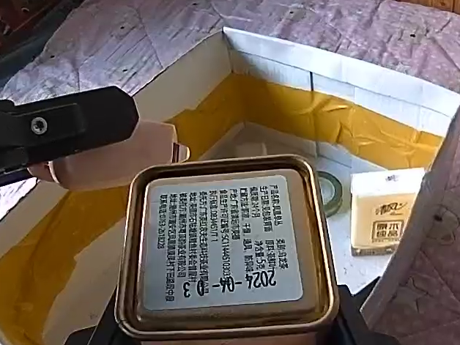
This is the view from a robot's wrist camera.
Find the distance between the white printed label located at [218, 242] and the camera.
About 0.099 meters.
Find the distance between the square gold tin located at [226, 295] and the camera.
About 0.091 meters.
Does a 0.02 meters opening suffice to grasp the white printed label located at [218, 242] across its width?
No.
